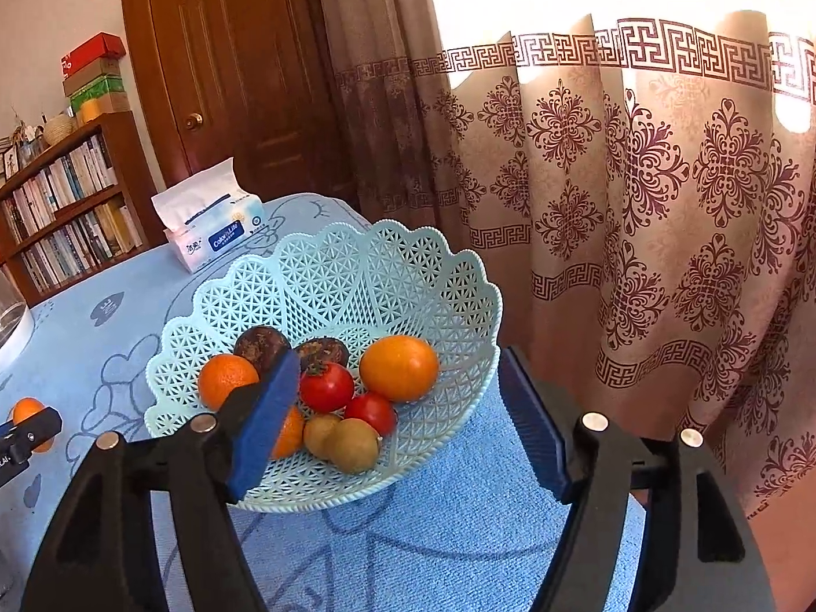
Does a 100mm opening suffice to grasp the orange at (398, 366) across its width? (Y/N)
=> Y
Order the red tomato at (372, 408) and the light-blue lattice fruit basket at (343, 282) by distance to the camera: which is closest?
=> The red tomato
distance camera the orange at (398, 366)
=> 177mm
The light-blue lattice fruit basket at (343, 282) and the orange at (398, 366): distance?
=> 112mm
